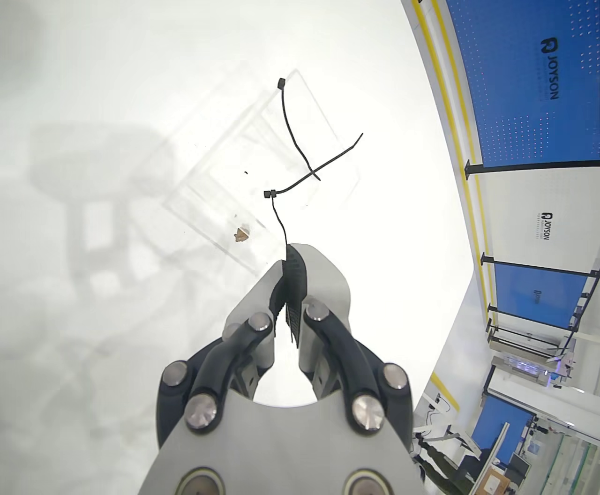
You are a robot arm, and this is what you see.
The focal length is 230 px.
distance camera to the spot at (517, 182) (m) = 1.89
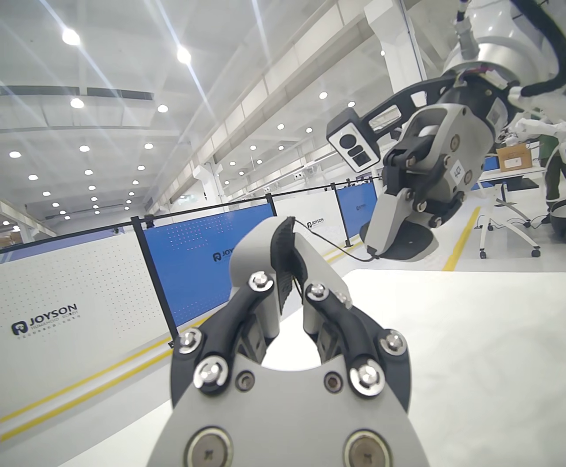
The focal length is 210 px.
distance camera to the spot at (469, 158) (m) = 0.16
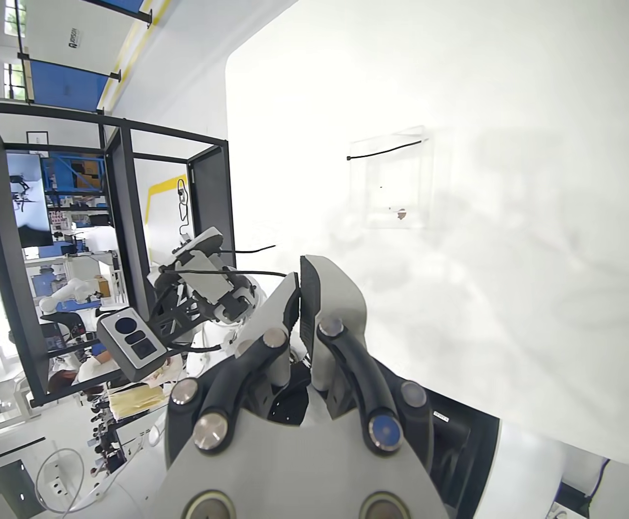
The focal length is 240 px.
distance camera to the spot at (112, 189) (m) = 0.90
